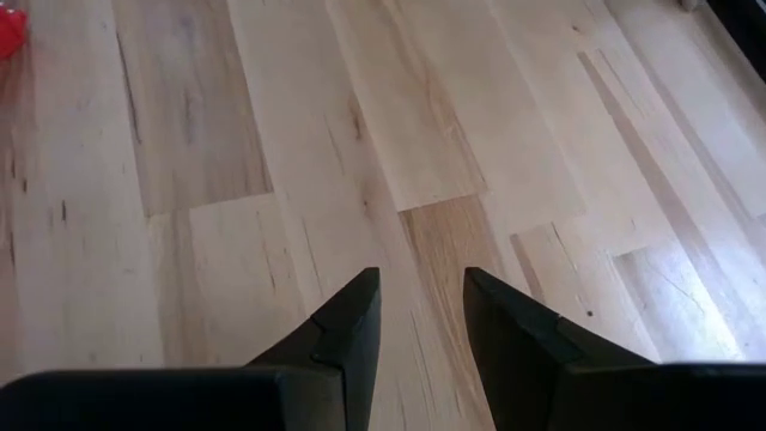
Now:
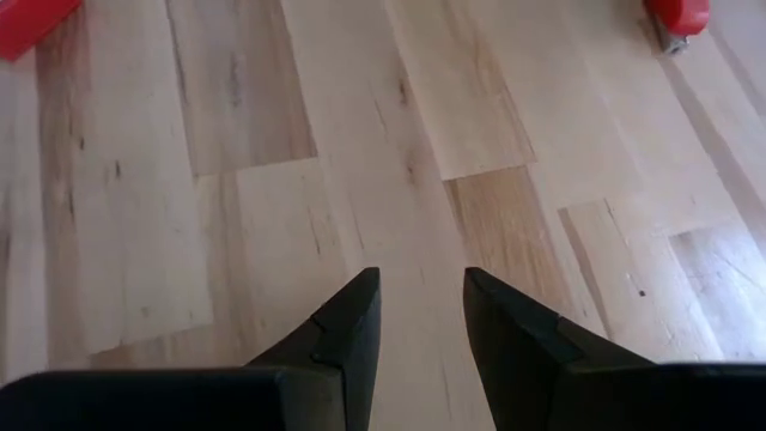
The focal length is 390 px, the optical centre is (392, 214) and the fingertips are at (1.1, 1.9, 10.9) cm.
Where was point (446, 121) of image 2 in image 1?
[400, 154]
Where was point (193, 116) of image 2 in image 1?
[145, 155]
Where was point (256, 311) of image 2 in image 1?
[211, 349]
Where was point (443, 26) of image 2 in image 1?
[396, 62]
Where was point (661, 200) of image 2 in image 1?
[604, 223]
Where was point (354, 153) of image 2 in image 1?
[310, 188]
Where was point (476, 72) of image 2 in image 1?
[429, 105]
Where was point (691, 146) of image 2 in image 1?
[629, 171]
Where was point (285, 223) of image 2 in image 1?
[240, 259]
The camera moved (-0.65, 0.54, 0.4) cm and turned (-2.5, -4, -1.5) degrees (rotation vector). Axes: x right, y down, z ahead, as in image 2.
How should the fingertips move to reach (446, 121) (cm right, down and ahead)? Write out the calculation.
Same point in image 1: (400, 154)
Lens distortion: small
Without the rotation = (400, 154) rotated by (2.5, 4, 1.5) degrees = (429, 137)
Disparity in x = 429 - 446 = -17 px
Pixels from centre = 429 - 392 = 37 px
Depth = (focal length · move right - pixels from centre · move ahead) / disparity = (390 · (-0.65) - 37 · 0.4) / (-17) = (-253.5 - 14.8) / (-17) = -268.3 / (-17) = 15.8 cm
Right of the camera = (x - centre x) · depth / focal length = (446 - 392) · 15.8 / 390 = 2.2 cm
Down from the camera = (y - centre y) · depth / focal length = (121 - 214) · 15.8 / 390 = -3.8 cm
Offset = (right, down, depth) - fingertips = (2.2, -3.8, 15.8) - (1.1, 1.9, 10.9) = (1.1, -5.7, 4.9) cm
Would closing now pinch that exact spot? no
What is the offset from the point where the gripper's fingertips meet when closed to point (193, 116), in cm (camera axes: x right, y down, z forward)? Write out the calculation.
Same point in image 1: (145, 155)
Lens distortion: small
Without the rotation = (145, 155) rotated by (2.5, 4, 1.5) degrees = (182, 134)
Disparity in y = 134 - 116 = 18 px
Pixels from centre = 134 - 214 = -80 px
Depth = (focal length · move down - pixels from centre · move ahead) / disparity = (390 · 0.54 - (-80) · 0.4) / 18 = (210.6 - (-32)) / 18 = 242.6 / 18 = 13.5 cm
Right of the camera = (x - centre x) · depth / focal length = (193 - 392) · 13.5 / 390 = -6.9 cm
Down from the camera = (y - centre y) · depth / focal length = (116 - 214) · 13.5 / 390 = -3.4 cm
Offset = (right, down, depth) - fingertips = (-6.9, -3.4, 13.5) - (1.1, 1.9, 10.9) = (-8.0, -5.3, 2.6) cm
Would closing now pinch that exact spot? no
